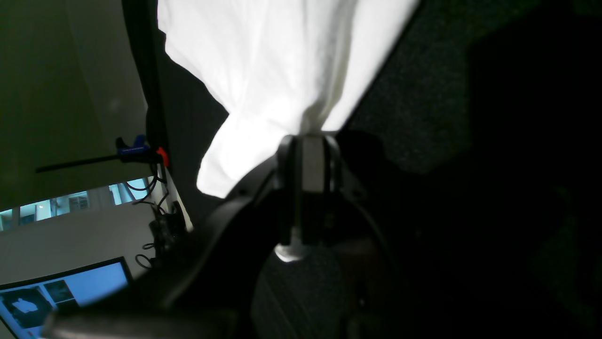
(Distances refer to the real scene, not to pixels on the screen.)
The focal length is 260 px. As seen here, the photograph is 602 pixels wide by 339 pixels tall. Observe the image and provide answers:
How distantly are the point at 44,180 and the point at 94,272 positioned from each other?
319 millimetres

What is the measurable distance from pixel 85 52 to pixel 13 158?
0.291 m

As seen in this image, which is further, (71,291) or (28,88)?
(71,291)

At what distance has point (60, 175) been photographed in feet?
2.086

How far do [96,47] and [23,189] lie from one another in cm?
39.1

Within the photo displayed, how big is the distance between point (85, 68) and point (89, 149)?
20.4 centimetres

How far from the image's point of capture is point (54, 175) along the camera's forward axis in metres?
0.626

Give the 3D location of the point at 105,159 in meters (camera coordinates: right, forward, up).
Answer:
(-0.534, 0.675, 0.032)

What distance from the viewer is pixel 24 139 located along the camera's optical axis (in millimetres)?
552

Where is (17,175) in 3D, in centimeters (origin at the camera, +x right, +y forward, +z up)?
(-67.1, 58.0, -0.8)

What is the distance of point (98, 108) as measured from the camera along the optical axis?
610 mm

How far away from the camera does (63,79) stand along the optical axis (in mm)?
539

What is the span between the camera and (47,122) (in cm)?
56.2

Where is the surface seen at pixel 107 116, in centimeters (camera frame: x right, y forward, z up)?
(-49.3, 62.8, 13.9)

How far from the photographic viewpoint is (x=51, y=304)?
2.411 feet

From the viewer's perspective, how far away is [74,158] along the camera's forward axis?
0.633 m

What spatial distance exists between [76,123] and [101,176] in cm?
16.4

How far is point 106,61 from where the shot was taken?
566 mm

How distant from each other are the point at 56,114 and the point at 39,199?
0.239 metres
